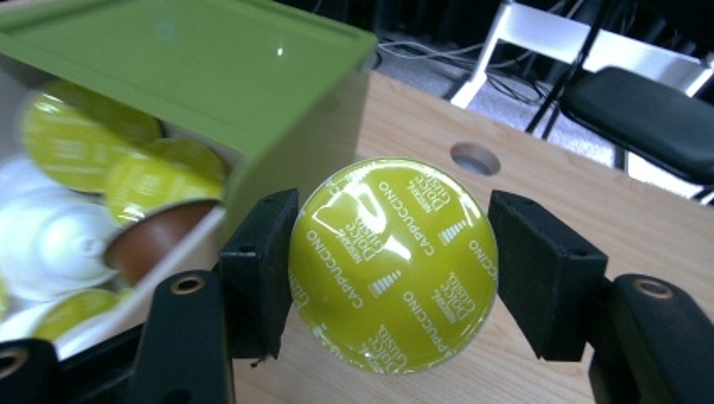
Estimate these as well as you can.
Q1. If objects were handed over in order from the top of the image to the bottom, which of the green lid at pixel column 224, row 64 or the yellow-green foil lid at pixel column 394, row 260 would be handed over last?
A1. the yellow-green foil lid

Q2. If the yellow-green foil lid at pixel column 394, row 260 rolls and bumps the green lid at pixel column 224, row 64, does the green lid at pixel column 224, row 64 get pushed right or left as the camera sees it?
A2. left

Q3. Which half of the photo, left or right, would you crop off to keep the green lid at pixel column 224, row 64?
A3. right

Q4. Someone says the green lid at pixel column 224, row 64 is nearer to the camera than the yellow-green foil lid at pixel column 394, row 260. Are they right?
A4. no

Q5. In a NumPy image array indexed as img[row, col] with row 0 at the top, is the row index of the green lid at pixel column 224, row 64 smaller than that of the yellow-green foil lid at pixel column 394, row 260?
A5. yes

